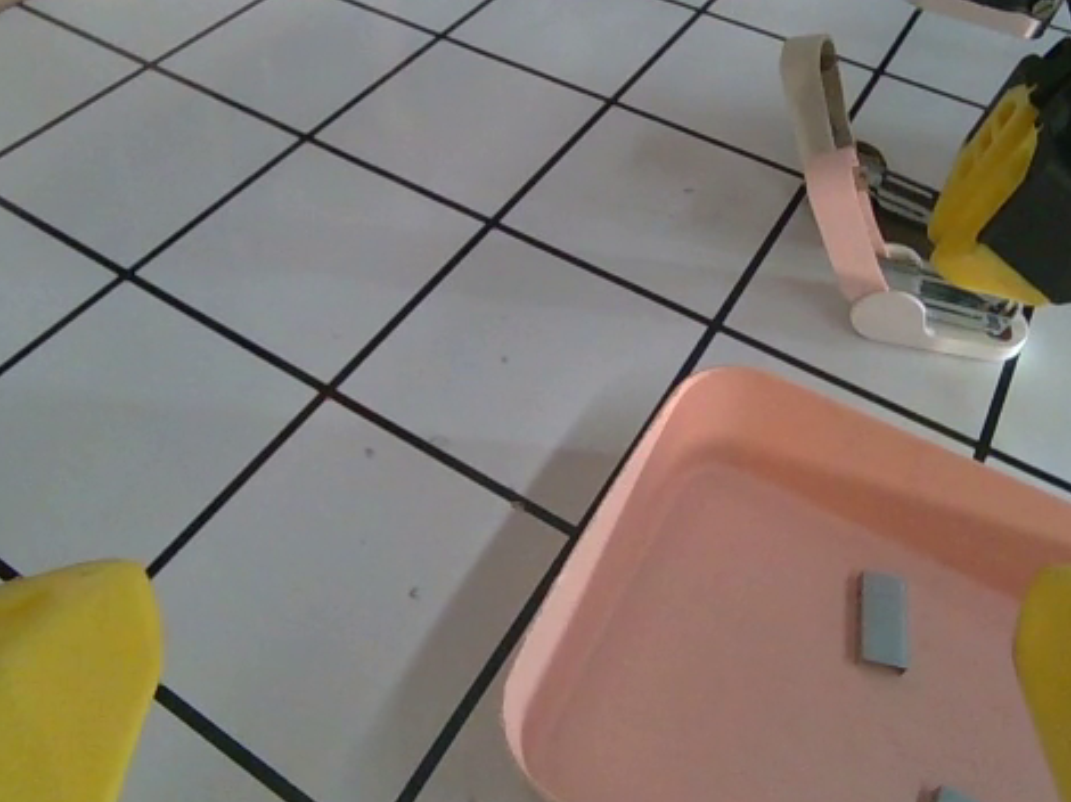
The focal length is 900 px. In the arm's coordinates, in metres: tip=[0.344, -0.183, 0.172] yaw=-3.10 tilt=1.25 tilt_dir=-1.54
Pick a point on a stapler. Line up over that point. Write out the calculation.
Stapler: pixel (837, 174)
Spot straight below the gripper: below the picture
Gap right in the picture ~ 0.088 m
Gap up in the picture ~ 0.195 m
Picture right, in the arm's axes = (cos(yaw), sin(yaw)) = (cos(-3.10), sin(-3.10)) = (-0.999, -0.042)
Picture up, in the arm's axes = (-sin(yaw), cos(yaw)) = (0.042, -0.999)
Move = gap right * picture right + gap up * picture up = 0.088 * (-0.999, -0.042) + 0.195 * (0.042, -0.999) = (-0.080, -0.199) m
Goal = tip + move = (0.344, -0.183) + (-0.080, -0.199) = (0.264, -0.382) m
Length of the move = sqrt((-0.080)**2 + (-0.199)**2) = 0.214 m
Already lined up (within 0.02 m)? 0.214 >= 0.02, so no
